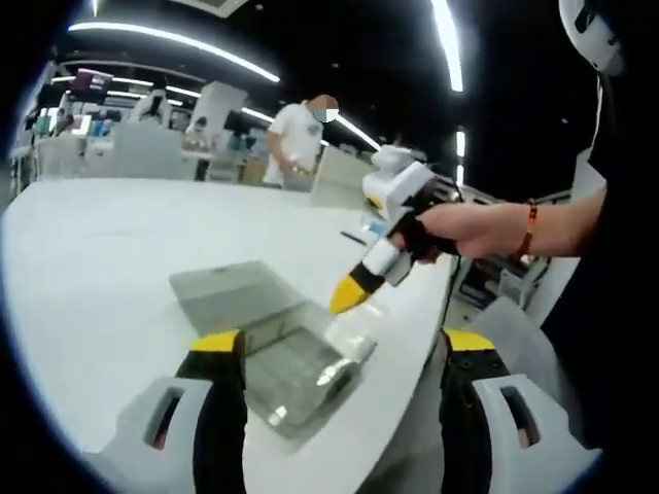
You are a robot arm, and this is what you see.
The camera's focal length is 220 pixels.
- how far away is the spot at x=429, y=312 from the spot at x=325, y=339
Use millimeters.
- The segment joining the spot at x=325, y=339 and the spot at x=429, y=312 has a length of 309 millimeters.
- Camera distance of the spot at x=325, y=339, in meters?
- Looking through the camera, the spot at x=325, y=339 is about 0.293 meters away.
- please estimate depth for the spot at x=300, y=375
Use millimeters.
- The depth of the spot at x=300, y=375 is 222 millimeters.
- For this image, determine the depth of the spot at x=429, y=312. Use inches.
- The spot at x=429, y=312 lies at roughly 19.0 inches from the camera.
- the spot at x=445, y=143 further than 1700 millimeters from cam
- Yes.
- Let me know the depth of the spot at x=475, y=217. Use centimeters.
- The spot at x=475, y=217 is at a depth of 18.0 centimeters.
